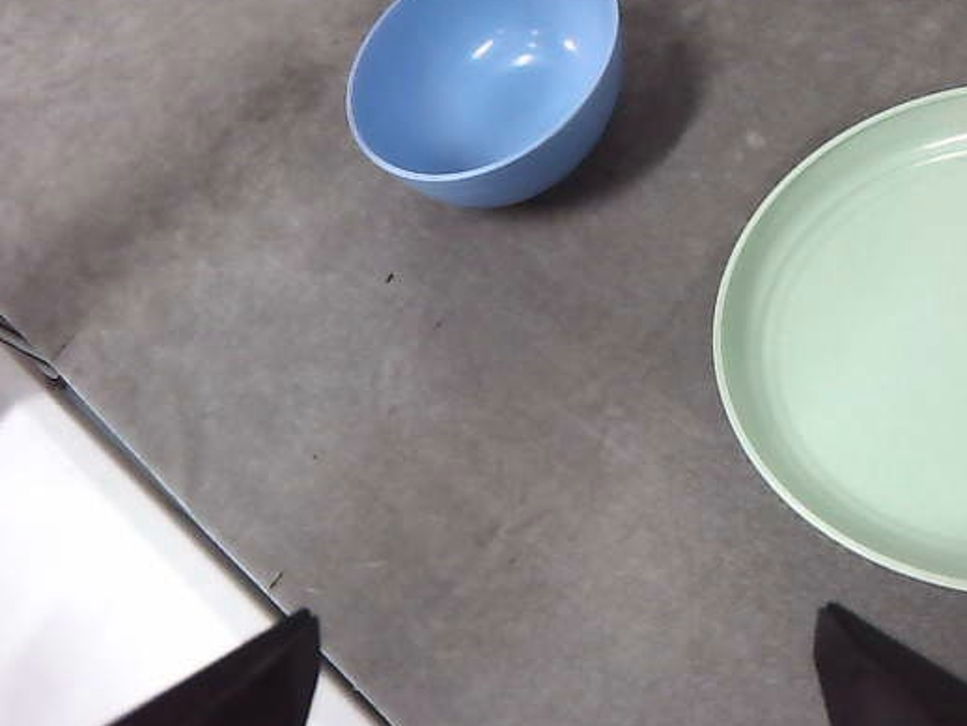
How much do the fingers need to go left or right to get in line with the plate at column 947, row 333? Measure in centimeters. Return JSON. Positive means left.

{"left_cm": -14}

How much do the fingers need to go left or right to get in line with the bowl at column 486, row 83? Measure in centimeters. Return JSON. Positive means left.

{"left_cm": 4}

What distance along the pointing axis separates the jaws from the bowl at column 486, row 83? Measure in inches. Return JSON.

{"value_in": 15}

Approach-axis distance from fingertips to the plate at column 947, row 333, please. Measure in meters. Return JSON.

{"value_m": 0.21}

